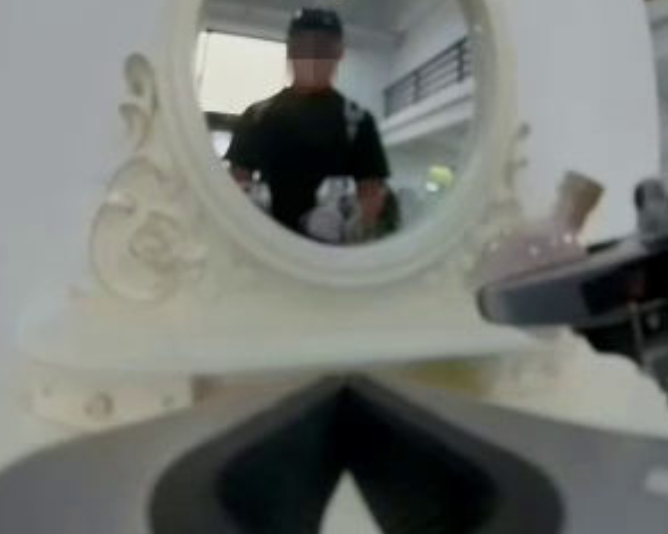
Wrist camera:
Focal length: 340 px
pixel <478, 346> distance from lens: 399 mm
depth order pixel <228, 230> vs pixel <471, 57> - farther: pixel <471, 57>
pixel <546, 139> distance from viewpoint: 524 mm
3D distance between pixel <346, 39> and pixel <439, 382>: 534 mm
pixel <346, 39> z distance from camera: 443 mm
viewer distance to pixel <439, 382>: 492 mm
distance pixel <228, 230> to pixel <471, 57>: 493 mm
